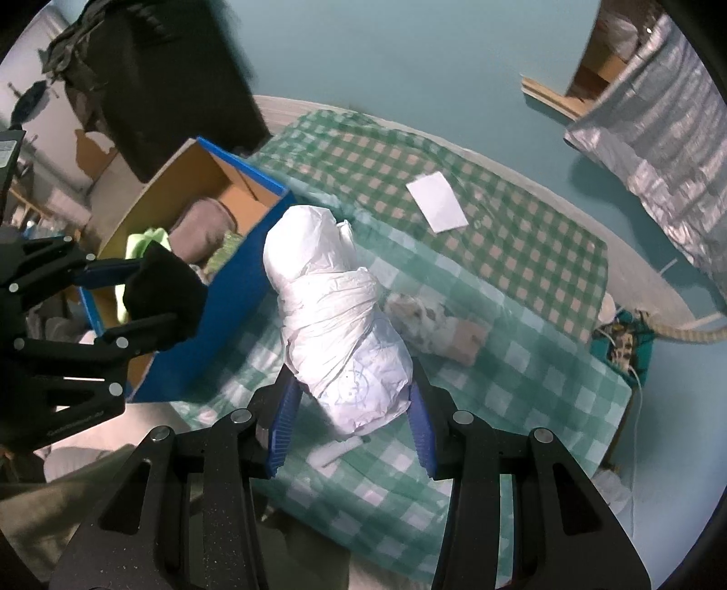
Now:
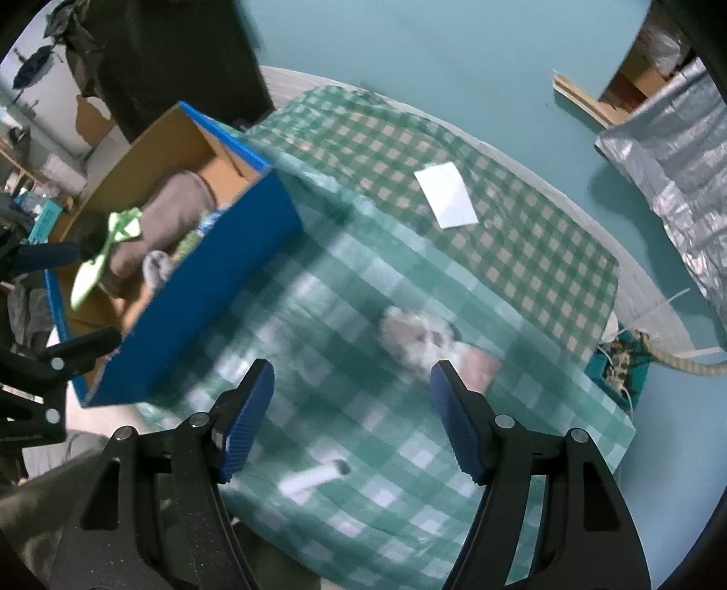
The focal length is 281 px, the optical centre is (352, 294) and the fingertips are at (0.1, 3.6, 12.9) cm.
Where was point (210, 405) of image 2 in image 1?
[246, 396]
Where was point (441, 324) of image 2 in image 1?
[434, 304]
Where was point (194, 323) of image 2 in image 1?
[228, 323]
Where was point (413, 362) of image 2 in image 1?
[413, 336]
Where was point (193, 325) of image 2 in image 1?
[227, 324]
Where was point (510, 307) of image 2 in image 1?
[503, 295]
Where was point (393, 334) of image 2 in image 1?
[395, 313]
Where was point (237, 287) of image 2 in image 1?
[263, 291]
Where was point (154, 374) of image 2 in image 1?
[189, 374]
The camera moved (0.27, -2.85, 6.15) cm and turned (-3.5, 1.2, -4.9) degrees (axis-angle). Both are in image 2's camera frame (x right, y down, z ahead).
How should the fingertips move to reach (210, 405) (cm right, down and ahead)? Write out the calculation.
Match in image 1: (246, 396)
Lens distortion: too large to triangulate
Estimated depth ≈ 26.8 cm
Right of the camera ≈ -16.0 cm
Down from the camera ≈ 12.4 cm
From the fingertips = (right, down, depth) − fingertips = (-16.0, 12.4, 26.8) − (0.1, 3.6, 12.9) = (-16.1, 8.8, 13.9) cm
If I closed now, would that point be between the fingertips? no
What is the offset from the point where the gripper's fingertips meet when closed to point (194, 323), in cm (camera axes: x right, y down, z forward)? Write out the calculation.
Match in image 1: (228, 323)
Lens distortion: too large to triangulate
Estimated depth ≈ 26.3 cm
Right of the camera ≈ -16.8 cm
Down from the camera ≈ 3.2 cm
From the fingertips = (right, down, depth) − fingertips = (-16.8, 3.2, 26.3) − (0.1, 3.6, 12.9) = (-16.9, -0.4, 13.4) cm
If I closed now, would that point be between the fingertips? no
